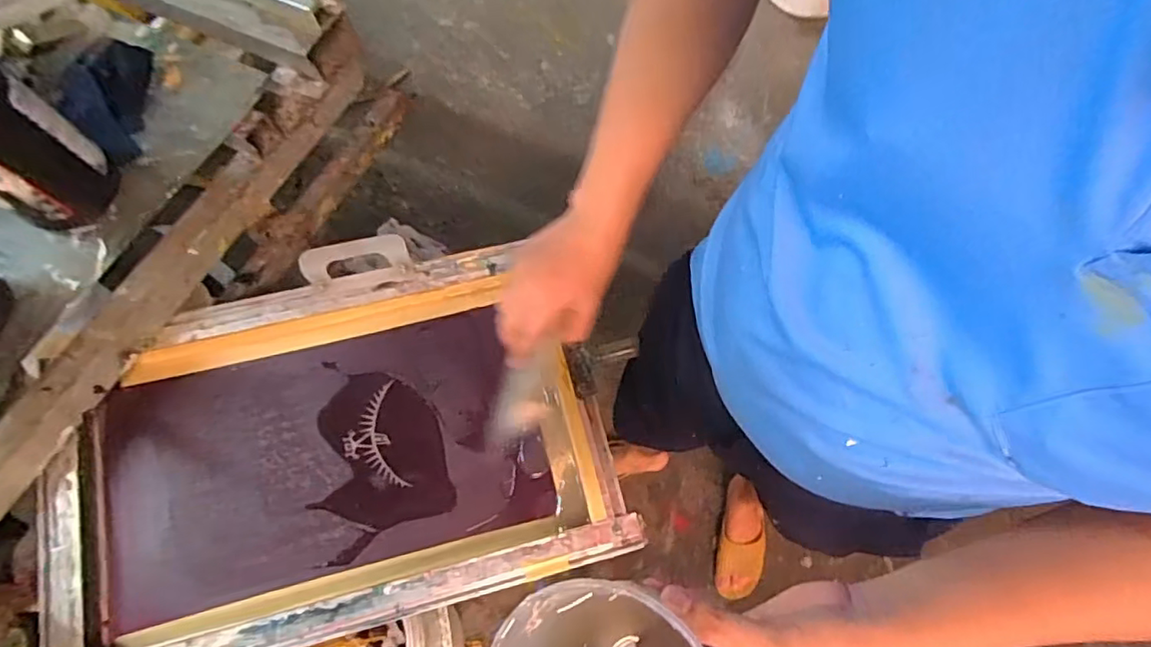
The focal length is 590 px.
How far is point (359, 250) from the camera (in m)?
0.69
